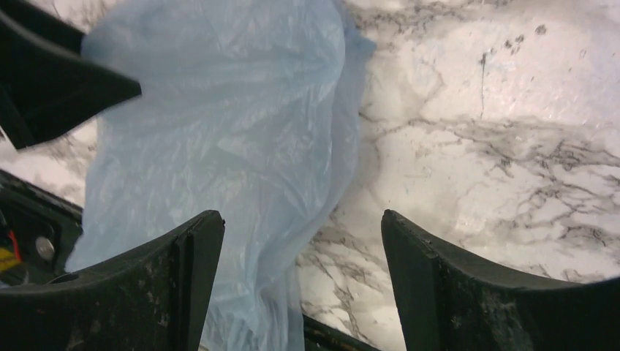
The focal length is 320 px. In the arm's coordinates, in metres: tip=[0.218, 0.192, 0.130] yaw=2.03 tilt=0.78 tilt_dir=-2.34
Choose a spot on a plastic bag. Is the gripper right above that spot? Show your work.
Plastic bag: pixel (231, 142)
Spot straight below the gripper: (350, 182)
Gap right in the picture ≈ -0.105 m
Gap up in the picture ≈ 0.031 m
Picture right, in the arm's axes = (cos(yaw), sin(yaw)) = (cos(2.03), sin(2.03)) = (-0.443, 0.896)
Picture up, in the arm's axes = (-sin(yaw), cos(yaw)) = (-0.896, -0.443)
Move = gap right · picture right + gap up · picture up = -0.105 · (-0.443, 0.896) + 0.031 · (-0.896, -0.443) = (0.019, -0.108) m
Goal = tip + move = (0.218, 0.192) + (0.019, -0.108) = (0.237, 0.084) m
Length of the move = √(0.019² + (-0.108)²) = 0.110 m
Lined up (within 0.02 m)? 0.110 ≥ 0.02, so no
